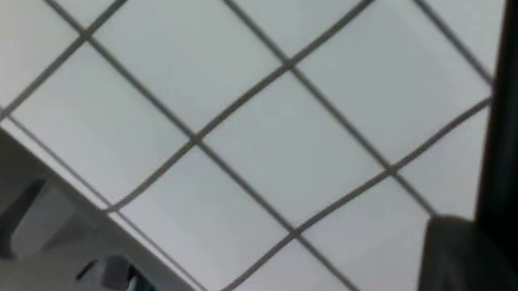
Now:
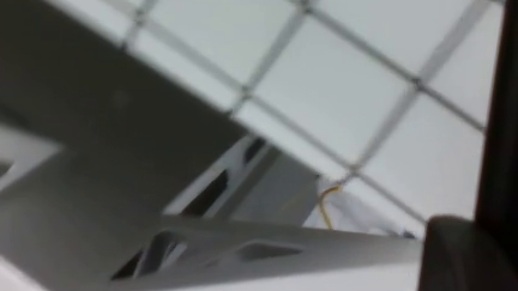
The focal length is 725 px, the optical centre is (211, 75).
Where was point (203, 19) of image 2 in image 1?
[66, 136]
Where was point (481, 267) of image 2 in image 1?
on the gripper
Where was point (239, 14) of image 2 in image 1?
[111, 140]
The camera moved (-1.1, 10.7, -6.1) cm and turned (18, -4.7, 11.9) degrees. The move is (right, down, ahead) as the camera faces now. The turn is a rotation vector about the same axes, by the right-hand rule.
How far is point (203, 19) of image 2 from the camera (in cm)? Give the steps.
Same point in image 1: (66, 136)
Lens distortion: small
Corrected for the turn = (66, 136) rotated by (-18, 4.7, -11.9) degrees = (159, 402)
Parallax in y = 402 - 19 = 383 px
Pixels from centre = 402 - 75 = 327 px
Depth = (focal length · move down - pixels from centre · move ahead) / parallax = (725 · 10.7 - 327 · (-6.1)) / 383 = (7757.5 - (-1994.7)) / 383 = 9752.2 / 383 = 25.5 cm
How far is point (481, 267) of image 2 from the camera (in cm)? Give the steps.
Same point in image 1: it moves with the camera, so can't triangulate
Depth by eye ≈ 9.7 cm
